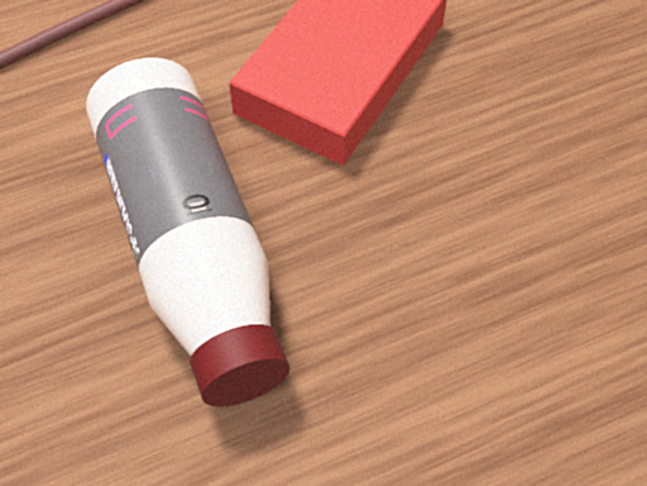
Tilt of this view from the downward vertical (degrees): 31 deg
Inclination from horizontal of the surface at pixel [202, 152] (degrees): 37 deg
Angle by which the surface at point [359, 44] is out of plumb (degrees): 90 deg
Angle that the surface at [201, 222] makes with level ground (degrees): 9 deg
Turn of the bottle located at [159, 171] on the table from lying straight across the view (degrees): 69 deg
